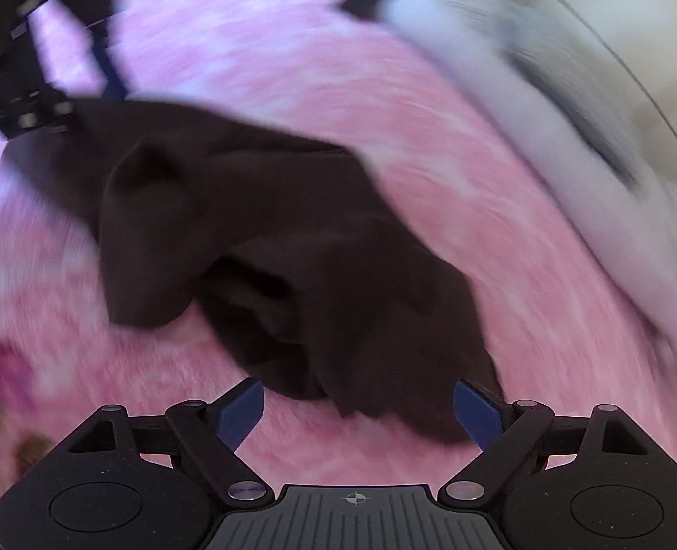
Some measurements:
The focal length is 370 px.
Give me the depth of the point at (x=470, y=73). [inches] I'd say 21.9 inches.
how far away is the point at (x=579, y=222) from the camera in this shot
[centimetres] The depth is 54.0 centimetres.
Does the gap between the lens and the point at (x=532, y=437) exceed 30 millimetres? Yes
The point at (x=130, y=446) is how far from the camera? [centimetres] Close to 6.4 centimetres.
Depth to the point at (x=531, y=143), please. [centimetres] Depth: 54.8 centimetres.
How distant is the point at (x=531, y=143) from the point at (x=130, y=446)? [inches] I'd say 26.4 inches.
